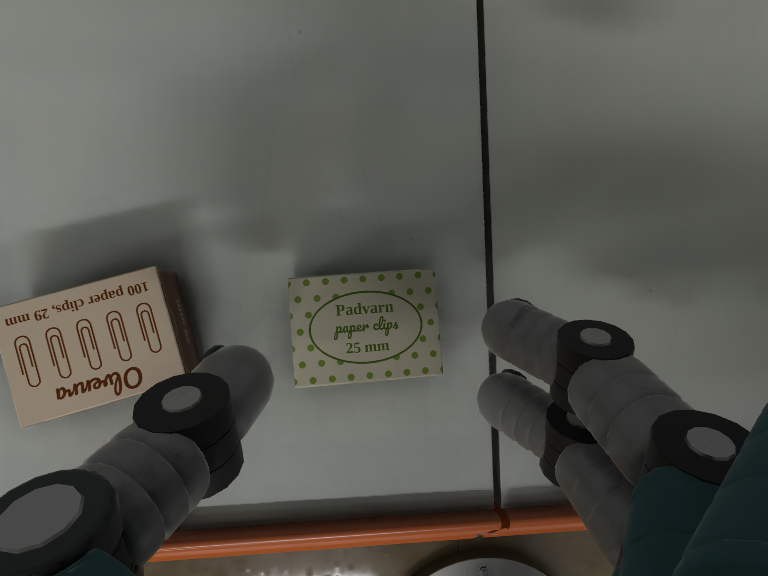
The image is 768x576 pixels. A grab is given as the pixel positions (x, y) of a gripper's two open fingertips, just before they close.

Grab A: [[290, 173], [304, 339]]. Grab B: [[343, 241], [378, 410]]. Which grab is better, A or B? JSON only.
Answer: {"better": "B", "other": "finger_hits_object"}

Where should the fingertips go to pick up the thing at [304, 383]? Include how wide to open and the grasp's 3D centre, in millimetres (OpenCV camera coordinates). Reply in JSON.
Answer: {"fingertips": [[361, 243], [367, 410]], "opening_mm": 58, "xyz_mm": [-7, 13, 183]}

